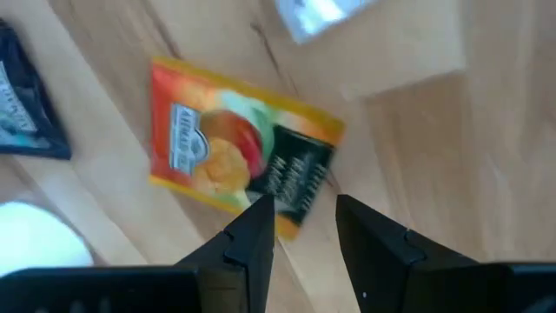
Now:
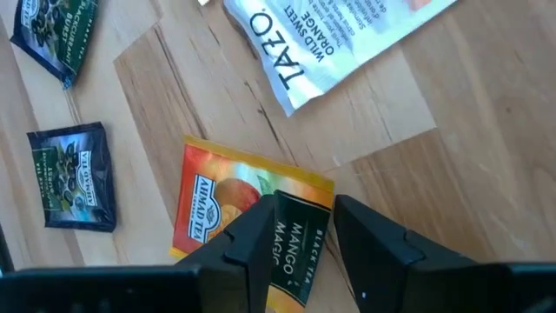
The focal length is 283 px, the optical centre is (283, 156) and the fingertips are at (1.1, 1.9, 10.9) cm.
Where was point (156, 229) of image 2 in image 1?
[127, 158]
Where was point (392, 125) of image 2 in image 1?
[416, 60]
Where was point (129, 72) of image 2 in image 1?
out of view
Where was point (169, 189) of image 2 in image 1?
[133, 111]
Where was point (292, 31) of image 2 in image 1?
out of view
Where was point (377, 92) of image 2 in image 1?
[409, 20]
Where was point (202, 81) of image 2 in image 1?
out of view
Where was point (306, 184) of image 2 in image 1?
[310, 120]
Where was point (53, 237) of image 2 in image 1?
out of view
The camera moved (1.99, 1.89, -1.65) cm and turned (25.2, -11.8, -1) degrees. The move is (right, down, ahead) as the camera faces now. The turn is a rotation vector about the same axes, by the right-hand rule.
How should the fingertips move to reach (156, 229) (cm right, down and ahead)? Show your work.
Same point in image 1: (127, 158)
Lens distortion: small
Corrected for the turn = (127, 158) rotated by (-25.2, 11.8, 1) degrees = (184, 283)
Disparity in y = 283 - 229 = 54 px
Pixels from centre = 283 - 156 = 127 px
Depth = (focal length · move down - pixels from centre · move ahead) / disparity = (283 · 1.89 - 127 · (-1.65)) / 54 = (534.87 - (-209.55)) / 54 = 744.42 / 54 = 13.8 cm
Right of the camera = (x - centre x) · depth / focal length = (156 - 283) · 13.8 / 283 = -6.2 cm
Down from the camera = (y - centre y) · depth / focal length = (229 - 156) · 13.8 / 283 = 3.6 cm
From the fingertips = (right, down, depth) - fingertips = (-6.2, 3.6, 13.8) - (1.1, 1.9, 10.9) = (-7.3, 1.7, 2.9) cm
If I closed now, would that point be between the fingertips? no
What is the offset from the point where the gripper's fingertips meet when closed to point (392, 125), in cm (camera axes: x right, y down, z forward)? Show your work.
Same point in image 1: (416, 60)
Lens distortion: small
Corrected for the turn = (416, 60) rotated by (-25.2, 11.8, 1) degrees = (488, 188)
Disparity in x = 488 - 392 = 96 px
Pixels from centre = 488 - 283 = 205 px
Depth = (focal length · move right - pixels from centre · move ahead) / disparity = (283 · 1.99 - 205 · (-1.65)) / 96 = (563.17 - (-338.25)) / 96 = 901.42 / 96 = 9.4 cm
Right of the camera = (x - centre x) · depth / focal length = (392 - 283) · 9.4 / 283 = 3.6 cm
Down from the camera = (y - centre y) · depth / focal length = (125 - 156) · 9.4 / 283 = -1.0 cm
From the fingertips = (right, down, depth) - fingertips = (3.6, -1.0, 9.4) - (1.1, 1.9, 10.9) = (2.5, -2.9, -1.5) cm
If I closed now, would that point be between the fingertips? no
